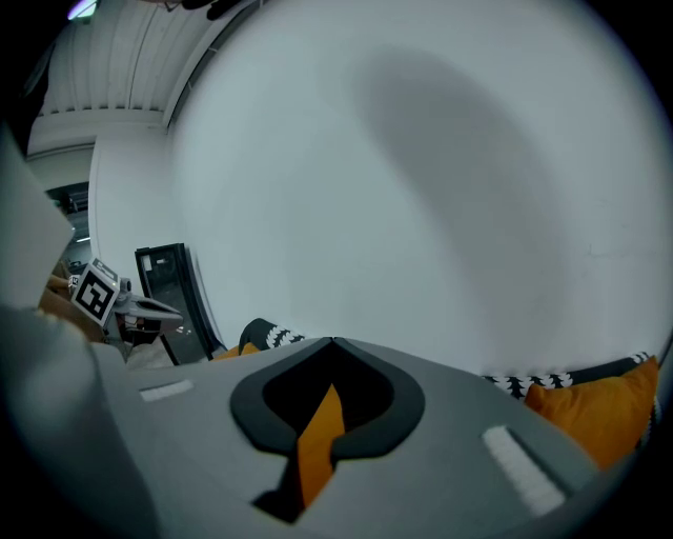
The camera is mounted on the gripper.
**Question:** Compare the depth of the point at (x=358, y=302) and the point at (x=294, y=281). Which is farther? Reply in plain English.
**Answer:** The point at (x=294, y=281) is farther.

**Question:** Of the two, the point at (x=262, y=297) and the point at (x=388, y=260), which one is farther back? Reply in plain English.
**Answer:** The point at (x=262, y=297).

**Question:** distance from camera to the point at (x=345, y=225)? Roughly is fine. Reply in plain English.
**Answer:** 342 millimetres or so.

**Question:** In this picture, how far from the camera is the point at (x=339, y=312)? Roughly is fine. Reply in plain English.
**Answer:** Maybe 405 millimetres.

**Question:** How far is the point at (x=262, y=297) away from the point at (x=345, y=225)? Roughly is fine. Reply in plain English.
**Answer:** Around 437 millimetres, point to point.

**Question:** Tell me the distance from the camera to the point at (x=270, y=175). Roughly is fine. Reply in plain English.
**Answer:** Approximately 417 millimetres.

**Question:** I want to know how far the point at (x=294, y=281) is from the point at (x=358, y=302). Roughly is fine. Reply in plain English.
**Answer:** The distance is about 201 millimetres.

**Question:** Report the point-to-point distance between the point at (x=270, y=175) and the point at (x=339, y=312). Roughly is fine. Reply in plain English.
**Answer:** Roughly 441 millimetres in a straight line.

